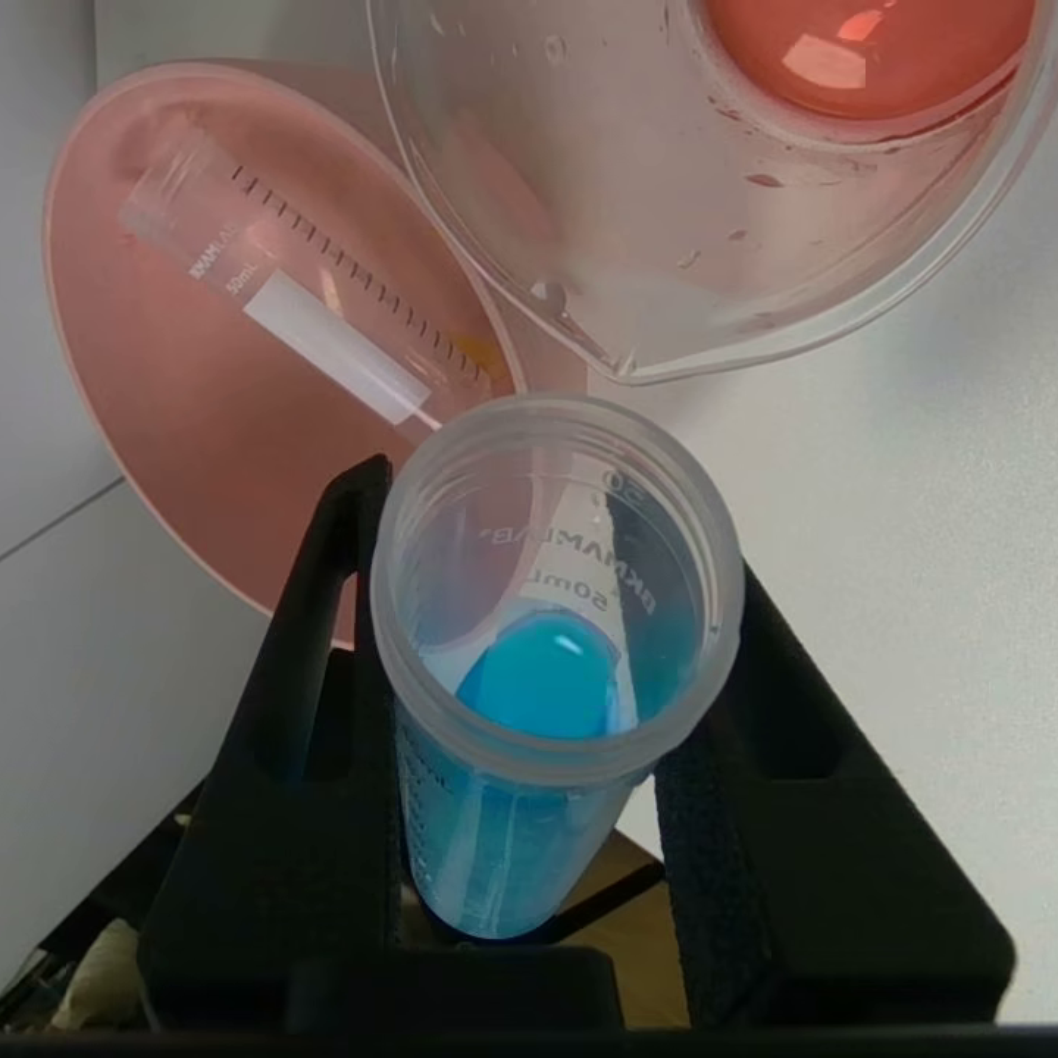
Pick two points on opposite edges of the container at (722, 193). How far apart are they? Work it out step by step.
Physical size ~ 7.1 cm
Edges: (422, 192), (1005, 192)
Size in the image = 1005 - 422 = 583 px
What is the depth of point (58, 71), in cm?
29.3
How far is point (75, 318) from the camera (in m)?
0.26
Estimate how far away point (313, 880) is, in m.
0.07
